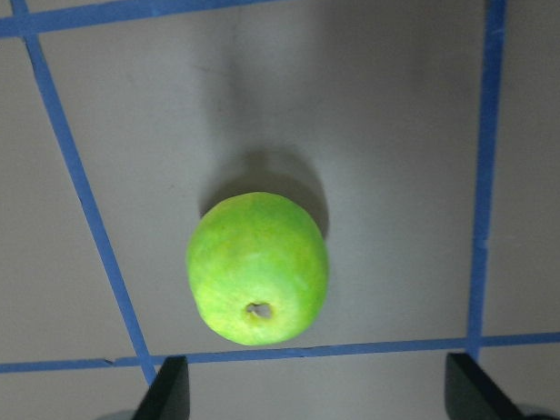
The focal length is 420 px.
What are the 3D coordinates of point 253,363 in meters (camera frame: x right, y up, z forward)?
(-0.019, -0.107, 0.294)

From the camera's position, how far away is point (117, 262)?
26.4 cm

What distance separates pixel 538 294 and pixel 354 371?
0.127 meters

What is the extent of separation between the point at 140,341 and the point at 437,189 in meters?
0.219

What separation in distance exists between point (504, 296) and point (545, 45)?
0.467 ft

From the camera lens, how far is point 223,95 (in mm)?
213

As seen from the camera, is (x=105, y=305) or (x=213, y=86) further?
(x=105, y=305)

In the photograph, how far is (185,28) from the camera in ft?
0.664

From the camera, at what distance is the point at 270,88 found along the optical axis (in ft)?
0.690

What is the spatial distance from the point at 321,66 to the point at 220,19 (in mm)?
53

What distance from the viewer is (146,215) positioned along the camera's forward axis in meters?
0.246

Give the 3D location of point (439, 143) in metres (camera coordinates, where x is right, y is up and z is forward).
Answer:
(0.081, 0.034, 0.214)

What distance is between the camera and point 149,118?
22.0 cm

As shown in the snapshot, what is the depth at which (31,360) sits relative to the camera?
12.05 inches

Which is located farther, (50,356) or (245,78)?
(50,356)

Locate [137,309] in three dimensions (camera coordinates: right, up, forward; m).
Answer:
(-0.095, -0.066, 0.280)

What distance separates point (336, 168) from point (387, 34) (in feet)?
0.228

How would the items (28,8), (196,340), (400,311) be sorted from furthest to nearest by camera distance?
1. (196,340)
2. (400,311)
3. (28,8)

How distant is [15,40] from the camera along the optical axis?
210 millimetres

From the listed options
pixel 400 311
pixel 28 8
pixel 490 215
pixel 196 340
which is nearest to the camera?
pixel 28 8

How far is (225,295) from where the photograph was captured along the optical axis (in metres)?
0.201

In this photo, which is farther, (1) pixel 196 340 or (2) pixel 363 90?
(1) pixel 196 340

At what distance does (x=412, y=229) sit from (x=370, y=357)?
0.335ft
